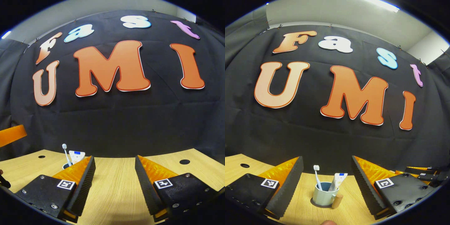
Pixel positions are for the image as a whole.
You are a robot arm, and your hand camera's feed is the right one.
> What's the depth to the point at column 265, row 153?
About 40.7 centimeters.
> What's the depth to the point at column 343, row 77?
About 50.6 centimeters.
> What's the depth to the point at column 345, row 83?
About 50.6 centimeters.
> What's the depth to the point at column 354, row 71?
About 53.0 centimeters.
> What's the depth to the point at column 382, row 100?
About 54.8 centimeters.
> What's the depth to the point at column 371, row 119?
About 53.0 centimeters.
